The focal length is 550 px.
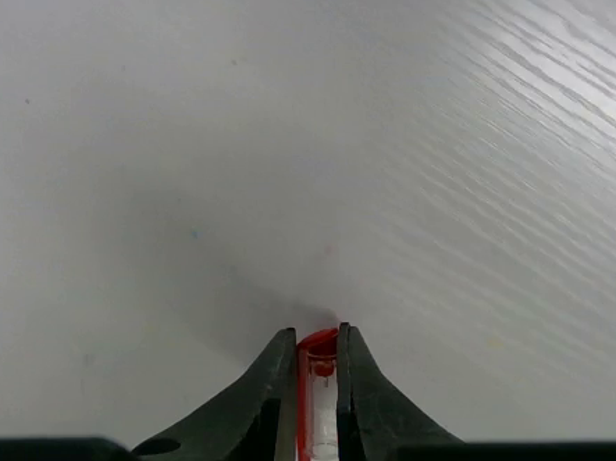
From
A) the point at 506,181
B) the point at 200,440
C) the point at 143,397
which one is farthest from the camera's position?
the point at 143,397

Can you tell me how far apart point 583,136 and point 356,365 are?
0.084m

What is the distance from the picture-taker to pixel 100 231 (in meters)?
0.159

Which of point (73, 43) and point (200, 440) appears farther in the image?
point (73, 43)

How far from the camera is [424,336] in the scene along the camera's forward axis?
15.2cm

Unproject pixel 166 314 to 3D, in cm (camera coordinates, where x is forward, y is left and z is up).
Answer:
(16.1, 4.1, -2.5)

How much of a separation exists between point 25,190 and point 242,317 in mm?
70

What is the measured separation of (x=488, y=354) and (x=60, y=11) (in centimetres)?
14.7

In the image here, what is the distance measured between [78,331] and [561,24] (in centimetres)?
15.6

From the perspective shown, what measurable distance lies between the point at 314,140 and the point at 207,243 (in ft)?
0.135

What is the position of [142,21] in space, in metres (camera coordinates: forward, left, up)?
(0.146, 0.042, 0.053)

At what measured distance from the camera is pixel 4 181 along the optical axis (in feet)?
0.523

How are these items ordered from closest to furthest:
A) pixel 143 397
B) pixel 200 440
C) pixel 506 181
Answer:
1. pixel 200 440
2. pixel 506 181
3. pixel 143 397

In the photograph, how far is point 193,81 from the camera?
0.484ft

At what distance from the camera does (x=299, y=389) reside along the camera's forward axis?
14.5 centimetres

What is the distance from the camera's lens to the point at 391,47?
0.458 feet

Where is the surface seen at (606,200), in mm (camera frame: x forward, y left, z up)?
(139, -78, 8)

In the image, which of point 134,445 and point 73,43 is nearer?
point 73,43

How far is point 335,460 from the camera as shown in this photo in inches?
6.39

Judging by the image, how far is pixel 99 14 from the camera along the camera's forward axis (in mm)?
147

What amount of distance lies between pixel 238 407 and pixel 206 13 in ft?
0.331

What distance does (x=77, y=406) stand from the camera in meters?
0.170
